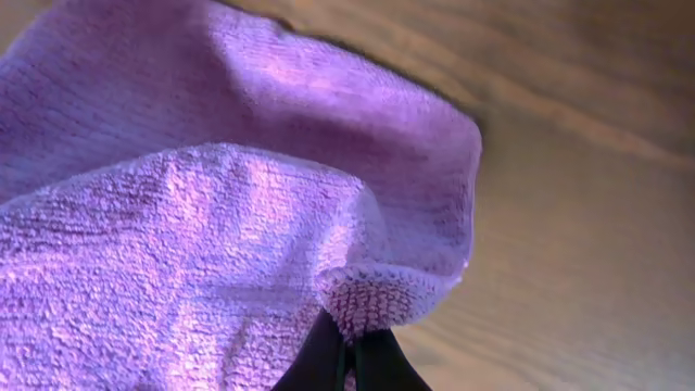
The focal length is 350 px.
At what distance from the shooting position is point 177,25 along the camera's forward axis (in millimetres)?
241

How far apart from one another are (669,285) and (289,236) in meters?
0.266

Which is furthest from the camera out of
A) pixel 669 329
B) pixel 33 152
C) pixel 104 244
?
pixel 669 329

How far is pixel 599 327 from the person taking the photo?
251 millimetres

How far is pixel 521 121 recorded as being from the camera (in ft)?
0.780

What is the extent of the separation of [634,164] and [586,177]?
32 mm

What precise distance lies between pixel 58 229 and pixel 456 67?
252 mm

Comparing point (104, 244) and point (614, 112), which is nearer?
point (104, 244)

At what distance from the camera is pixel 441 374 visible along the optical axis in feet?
0.859

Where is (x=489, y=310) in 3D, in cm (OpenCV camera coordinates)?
(10.5, 8.4, 25.4)

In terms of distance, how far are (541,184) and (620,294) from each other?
99 mm

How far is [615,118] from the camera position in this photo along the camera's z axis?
0.234 m

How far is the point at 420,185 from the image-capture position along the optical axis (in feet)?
0.763

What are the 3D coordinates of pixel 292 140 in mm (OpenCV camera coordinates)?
(-36, -37, 245)

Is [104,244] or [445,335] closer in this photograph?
[104,244]

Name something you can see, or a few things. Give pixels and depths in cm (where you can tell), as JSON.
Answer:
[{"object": "cloth", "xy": [216, 206]}, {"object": "bench", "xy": [576, 217], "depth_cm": 24.3}]

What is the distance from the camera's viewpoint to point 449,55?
0.236 m

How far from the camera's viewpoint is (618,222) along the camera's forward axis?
242 mm
